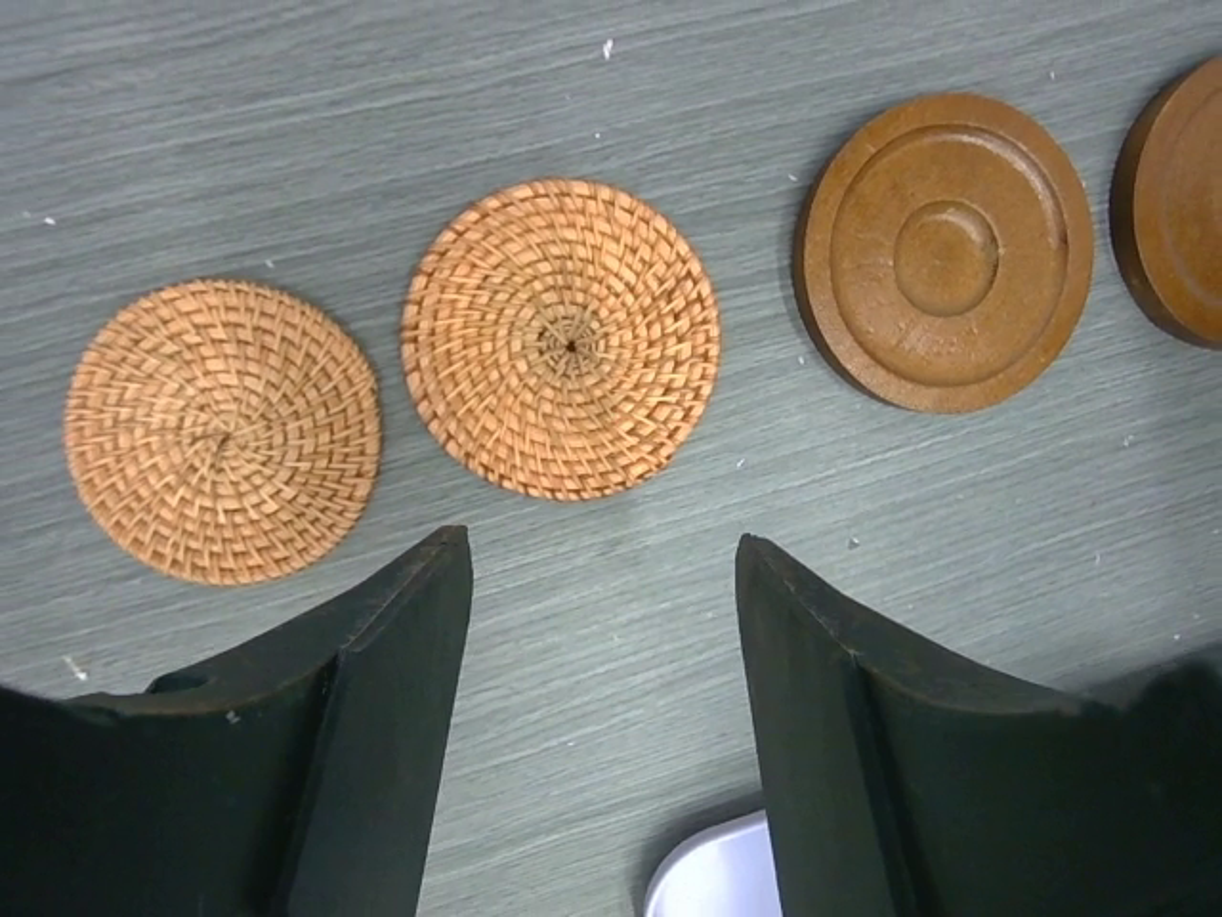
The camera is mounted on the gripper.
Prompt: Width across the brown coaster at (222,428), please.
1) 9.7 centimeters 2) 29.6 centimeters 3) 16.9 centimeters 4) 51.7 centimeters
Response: 1) 9.7 centimeters

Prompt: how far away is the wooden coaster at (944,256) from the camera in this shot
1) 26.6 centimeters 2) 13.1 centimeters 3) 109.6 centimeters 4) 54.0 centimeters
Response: 1) 26.6 centimeters

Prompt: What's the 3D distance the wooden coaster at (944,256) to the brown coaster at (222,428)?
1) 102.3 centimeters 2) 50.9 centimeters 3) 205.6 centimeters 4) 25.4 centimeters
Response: 4) 25.4 centimeters

